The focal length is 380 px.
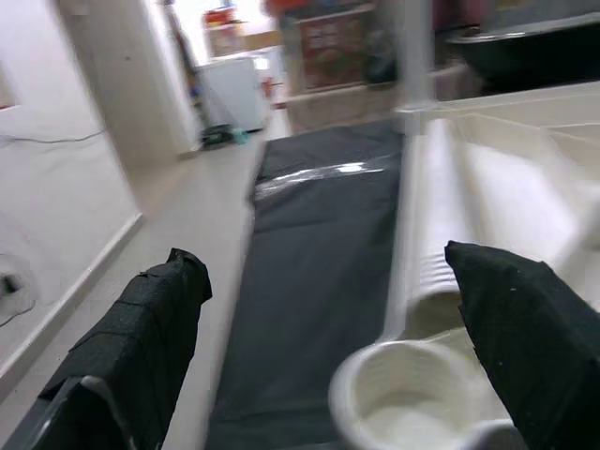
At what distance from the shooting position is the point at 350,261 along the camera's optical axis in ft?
0.962

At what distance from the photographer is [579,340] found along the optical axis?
6.2cm

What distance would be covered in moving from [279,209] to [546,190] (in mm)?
238

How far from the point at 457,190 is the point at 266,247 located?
0.160m

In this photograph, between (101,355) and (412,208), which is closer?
(101,355)

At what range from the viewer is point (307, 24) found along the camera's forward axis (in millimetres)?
1023

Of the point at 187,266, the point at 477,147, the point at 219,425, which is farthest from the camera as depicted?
the point at 477,147

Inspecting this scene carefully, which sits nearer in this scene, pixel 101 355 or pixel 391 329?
pixel 101 355

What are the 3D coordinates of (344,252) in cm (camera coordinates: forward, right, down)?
(30.5, 2.9, 2.1)

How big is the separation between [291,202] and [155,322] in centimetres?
34.0

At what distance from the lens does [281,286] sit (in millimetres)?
279

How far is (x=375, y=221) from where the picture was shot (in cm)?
34.1

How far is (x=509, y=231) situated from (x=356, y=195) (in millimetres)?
155

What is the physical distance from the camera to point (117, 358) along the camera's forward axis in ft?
0.202

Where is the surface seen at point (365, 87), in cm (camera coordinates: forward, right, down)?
(106.5, 15.7, -38.1)

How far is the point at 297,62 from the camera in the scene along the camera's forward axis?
42.38 inches

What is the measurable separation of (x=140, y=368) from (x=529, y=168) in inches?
15.33

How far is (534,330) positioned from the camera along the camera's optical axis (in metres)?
0.071

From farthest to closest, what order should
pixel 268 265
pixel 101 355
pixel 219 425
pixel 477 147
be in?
pixel 477 147 > pixel 268 265 > pixel 219 425 > pixel 101 355

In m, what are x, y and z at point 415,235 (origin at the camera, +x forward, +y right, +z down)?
(0.266, 0.074, 0.007)

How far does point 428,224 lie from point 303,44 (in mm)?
936

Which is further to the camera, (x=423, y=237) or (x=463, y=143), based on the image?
(x=463, y=143)

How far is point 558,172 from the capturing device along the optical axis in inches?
13.39
